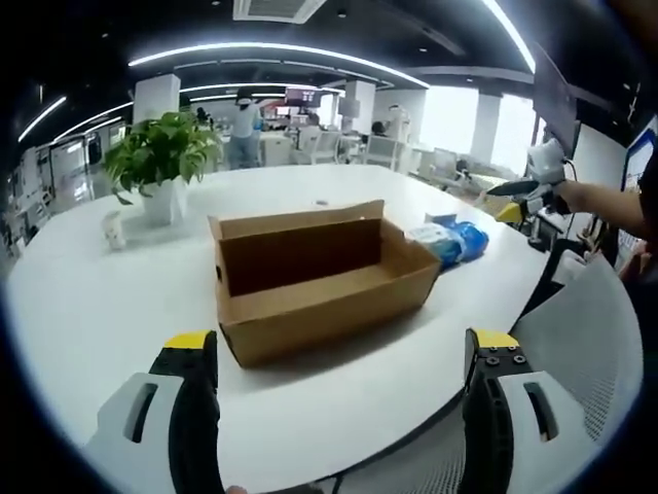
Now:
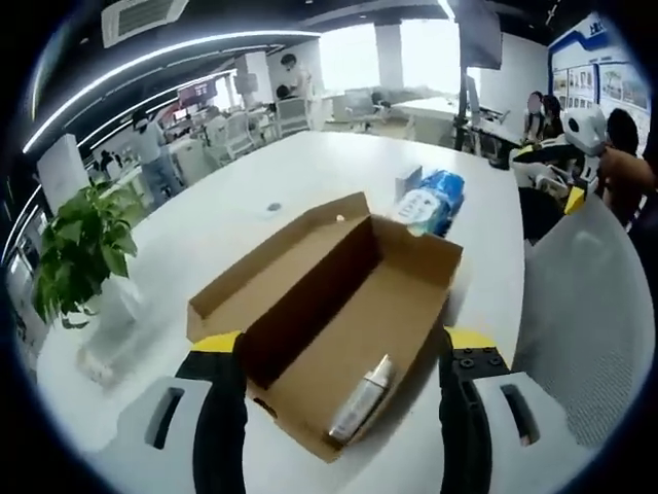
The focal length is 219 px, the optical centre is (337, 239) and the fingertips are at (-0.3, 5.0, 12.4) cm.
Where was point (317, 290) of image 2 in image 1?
[311, 247]
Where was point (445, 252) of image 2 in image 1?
[423, 258]
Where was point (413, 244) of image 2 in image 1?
[405, 250]
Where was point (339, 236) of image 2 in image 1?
[345, 221]
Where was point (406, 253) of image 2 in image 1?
[398, 259]
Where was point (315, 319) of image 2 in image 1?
[299, 271]
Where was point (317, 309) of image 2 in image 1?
[304, 263]
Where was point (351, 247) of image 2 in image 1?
[349, 234]
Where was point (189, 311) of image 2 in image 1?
[215, 225]
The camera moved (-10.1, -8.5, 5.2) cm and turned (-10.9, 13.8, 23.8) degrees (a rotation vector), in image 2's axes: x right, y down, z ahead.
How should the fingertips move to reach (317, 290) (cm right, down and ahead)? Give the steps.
In image 1: (311, 247)
Lens distortion: small
With the camera's turn undone = (311, 247) rotated by (10.9, -13.8, -23.8) degrees = (253, 227)
Parallax in x = 253 - 317 = -64 px
Pixels from centre = 253 - 337 = -84 px
Depth = (focal length × move right - pixels from centre × move ahead) / parallax = (219 × (-10.1) - (-84) × 5.2) / (-64) = (-2211.9 - (-436.8)) / (-64) = -1775.1 / (-64) = 27.7 cm
Right of the camera ≈ -2.7 cm
Down from the camera ≈ 6.6 cm
Offset = (right, down, depth) - fingertips = (-2.7, 6.6, 27.7) - (-0.3, 5.0, 12.4) = (-2.4, 1.6, 15.3) cm
Would closing now pinch that exact spot? no
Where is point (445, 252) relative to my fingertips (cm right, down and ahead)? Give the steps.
In image 1: (423, 258)
Lens distortion: small
With the camera's turn undone = (423, 258) rotated by (10.9, -13.8, -23.8) degrees = (360, 193)
Parallax in x = 360 - 445 = -85 px
Pixels from centre = 360 - 337 = 23 px
Depth = (focal length × move right - pixels from centre × move ahead) / parallax = (219 × (-10.1) - 23 × 5.2) / (-85) = (-2211.9 - 119.6) / (-85) = -2331.5 / (-85) = 27.4 cm
Right of the camera ≈ 14.8 cm
Down from the camera ≈ 1.8 cm
Offset = (right, down, depth) - fingertips = (14.8, 1.8, 27.4) - (-0.3, 5.0, 12.4) = (15.1, -3.2, 15.0) cm
Would closing now pinch that exact spot? no
